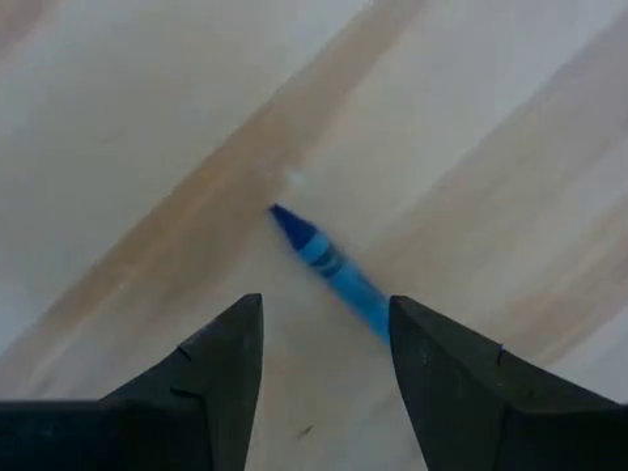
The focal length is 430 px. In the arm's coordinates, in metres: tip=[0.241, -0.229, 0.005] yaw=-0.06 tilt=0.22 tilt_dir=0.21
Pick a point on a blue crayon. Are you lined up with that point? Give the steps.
Blue crayon: pixel (315, 249)
Where the gripper would land: (315, 294)
Error right in the image ≈ -0.002 m
Error up in the image ≈ 0.016 m
Image right, in the arm's axes = (cos(yaw), sin(yaw)) = (cos(-0.06), sin(-0.06)) = (0.998, -0.060)
Image up, in the arm's axes = (-sin(yaw), cos(yaw)) = (0.060, 0.998)
Move = error right × image right + error up × image up = -0.002 × (0.998, -0.060) + 0.016 × (0.060, 0.998) = (-0.001, 0.016) m
Target = tip + move = (0.241, -0.229) + (-0.001, 0.016) = (0.240, -0.213) m
Distance to move = √((-0.001)² + 0.016²) = 0.016 m
Lined up (within 0.02 m)? 0.016 < 0.02, so yes
